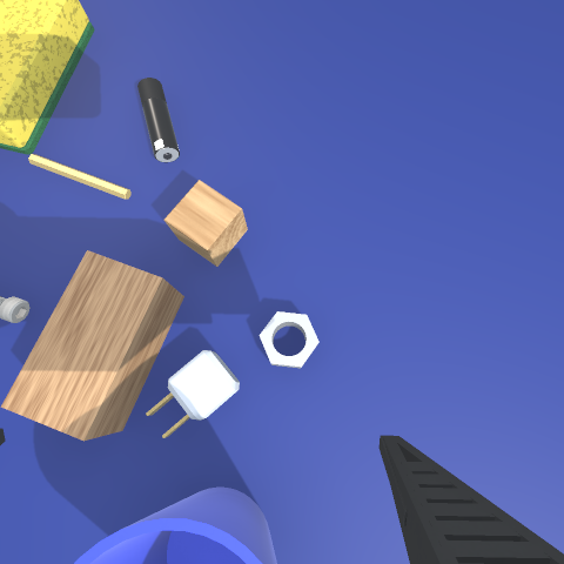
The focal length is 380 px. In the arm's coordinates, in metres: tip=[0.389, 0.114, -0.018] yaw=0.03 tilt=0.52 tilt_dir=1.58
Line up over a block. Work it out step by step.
Block: pixel (95, 349)
Going straight down, the gripper lands at: (232, 417)
Error right in the image ≈ -0.054 m
Error up in the image ≈ 0.030 m
Image right, in the arm's axes = (cos(yaw), sin(yaw)) = (cos(0.03), sin(0.03)) = (1.000, 0.030)
Image up, in the arm's axes = (-sin(yaw), cos(yaw)) = (-0.030, 1.000)
Move = error right × image right + error up × image up = -0.054 × (1.000, 0.030) + 0.030 × (-0.030, 1.000) = (-0.055, 0.028) m
Goal = tip + move = (0.389, 0.114) + (-0.055, 0.028) = (0.334, 0.142) m
Distance to move = √((-0.055)² + 0.028²) = 0.062 m
Lined up before moving (within 0.02 m)? 0.062 ≥ 0.02, so no
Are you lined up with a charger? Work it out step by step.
Charger: pixel (200, 388)
Going straight down, the gripper lands at: (232, 417)
Error right in the image ≈ -0.012 m
Error up in the image ≈ 0.014 m
Image right, in the arm's axes = (cos(yaw), sin(yaw)) = (cos(0.03), sin(0.03)) = (1.000, 0.030)
Image up, in the arm's axes = (-sin(yaw), cos(yaw)) = (-0.030, 1.000)
Move = error right × image right + error up × image up = -0.012 × (1.000, 0.030) + 0.014 × (-0.030, 1.000) = (-0.012, 0.014) m
Goal = tip + move = (0.389, 0.114) + (-0.012, 0.014) = (0.377, 0.128) m
Distance to move = √((-0.012)² + 0.014²) = 0.018 m
Lined up (within 0.02 m)? 0.018 < 0.02, so yes
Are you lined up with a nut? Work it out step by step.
Nut: pixel (287, 322)
Going straight down, the gripper lands at: (232, 417)
Error right in the image ≈ 0.026 m
Error up in the image ≈ 0.046 m
Image right, in the arm's axes = (cos(yaw), sin(yaw)) = (cos(0.03), sin(0.03)) = (1.000, 0.030)
Image up, in the arm's axes = (-sin(yaw), cos(yaw)) = (-0.030, 1.000)
Move = error right × image right + error up × image up = 0.026 × (1.000, 0.030) + 0.046 × (-0.030, 1.000) = (0.025, 0.047) m
Goal = tip + move = (0.389, 0.114) + (0.025, 0.047) = (0.414, 0.161) m
Distance to move = √(0.025² + 0.047²) = 0.053 m
Lined up (within 0.02 m)? 0.053 ≥ 0.02, so no
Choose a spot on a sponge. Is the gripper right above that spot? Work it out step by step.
Sponge: pixel (0, 68)
Going straight down, the gripper lands at: (232, 417)
Error right in the image ≈ -0.132 m
Error up in the image ≈ 0.179 m
Image right, in the arm's axes = (cos(yaw), sin(yaw)) = (cos(0.03), sin(0.03)) = (1.000, 0.030)
Image up, in the arm's axes = (-sin(yaw), cos(yaw)) = (-0.030, 1.000)
Move = error right × image right + error up × image up = -0.132 × (1.000, 0.030) + 0.179 × (-0.030, 1.000) = (-0.137, 0.175) m
Goal = tip + move = (0.389, 0.114) + (-0.137, 0.175) = (0.252, 0.289) m
Distance to move = √((-0.137)² + 0.175²) = 0.222 m
Lined up (within 0.02 m)? 0.222 ≥ 0.02, so no
